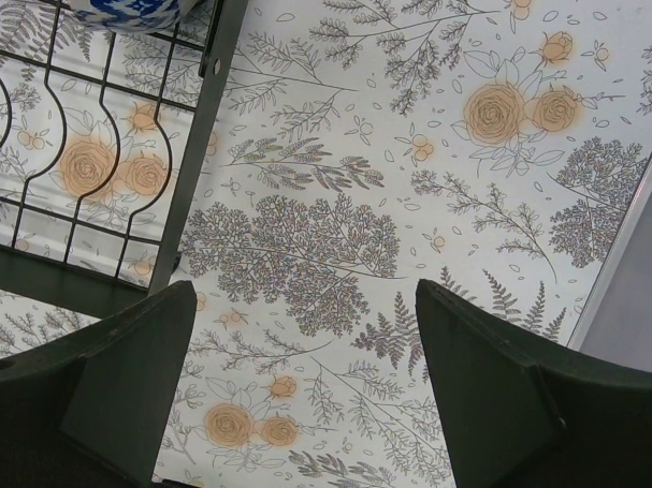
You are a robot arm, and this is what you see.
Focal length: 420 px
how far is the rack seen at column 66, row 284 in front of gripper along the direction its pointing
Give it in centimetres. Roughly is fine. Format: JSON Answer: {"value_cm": 6}
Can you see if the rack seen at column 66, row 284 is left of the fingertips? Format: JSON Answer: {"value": true}
